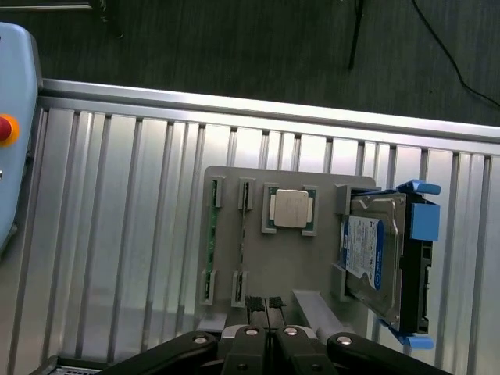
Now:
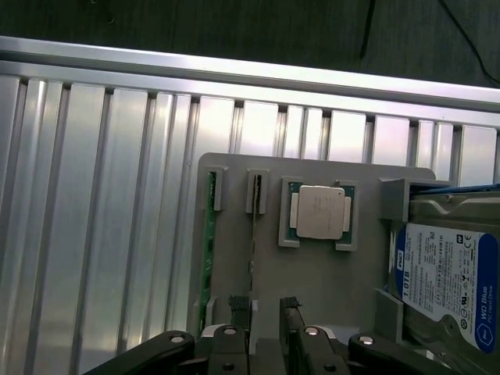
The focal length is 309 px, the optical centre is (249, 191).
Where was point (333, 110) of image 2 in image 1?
[302, 134]
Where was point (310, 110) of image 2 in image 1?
[285, 134]
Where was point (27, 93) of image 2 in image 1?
[79, 122]
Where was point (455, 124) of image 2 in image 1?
[391, 144]
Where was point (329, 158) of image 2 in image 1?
[299, 169]
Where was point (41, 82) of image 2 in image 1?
[90, 114]
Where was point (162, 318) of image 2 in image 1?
[178, 284]
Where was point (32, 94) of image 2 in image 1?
[83, 122]
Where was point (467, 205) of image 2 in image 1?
[374, 203]
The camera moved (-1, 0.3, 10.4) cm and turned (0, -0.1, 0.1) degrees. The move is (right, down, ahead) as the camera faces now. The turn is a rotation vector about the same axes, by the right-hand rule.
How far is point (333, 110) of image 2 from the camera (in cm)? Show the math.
Match in image 1: (302, 134)
Lens distortion: small
Corrected for the turn = (302, 134) rotated by (0, 0.1, -0.1) degrees = (302, 134)
Parallax in x = 302 - 333 = -31 px
Pixels from centre = 302 - 249 = 53 px
Depth = (focal length × move right - pixels from centre × move ahead) / parallax = (309 × (-1) - 53 × 10.4) / (-31) = (-309 - 551.2) / (-31) = -860.2 / (-31) = 27.7 cm
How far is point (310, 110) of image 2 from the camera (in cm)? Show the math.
Match in image 1: (285, 134)
Lens distortion: small
Corrected for the turn = (285, 134) rotated by (0, 0.1, -0.1) degrees = (285, 134)
Parallax in x = 285 - 310 = -25 px
Pixels from centre = 285 - 249 = 36 px
Depth = (focal length × move right - pixels from centre × move ahead) / parallax = (309 × (-1) - 36 × 10.4) / (-25) = (-309 - 374.4) / (-25) = -683.4 / (-25) = 27.3 cm
